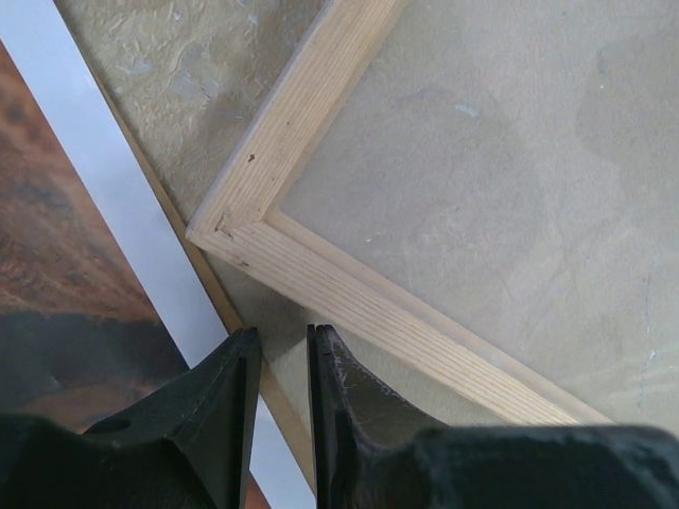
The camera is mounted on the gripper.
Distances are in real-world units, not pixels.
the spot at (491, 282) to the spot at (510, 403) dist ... 4.5 cm.
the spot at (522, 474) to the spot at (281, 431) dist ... 14.3 cm.
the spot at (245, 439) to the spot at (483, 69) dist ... 13.5 cm.
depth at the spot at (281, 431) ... 16.2 cm.
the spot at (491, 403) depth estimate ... 16.7 cm.
